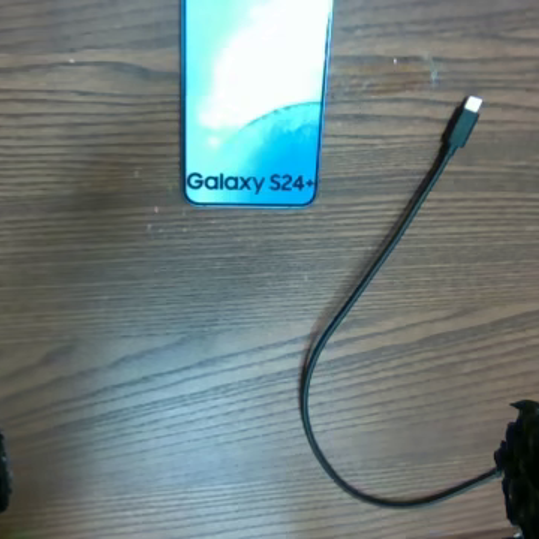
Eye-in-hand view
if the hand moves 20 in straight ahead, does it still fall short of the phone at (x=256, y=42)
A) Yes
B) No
B
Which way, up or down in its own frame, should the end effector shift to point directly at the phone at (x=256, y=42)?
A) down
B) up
B
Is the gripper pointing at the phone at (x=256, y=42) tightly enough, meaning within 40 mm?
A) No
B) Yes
A
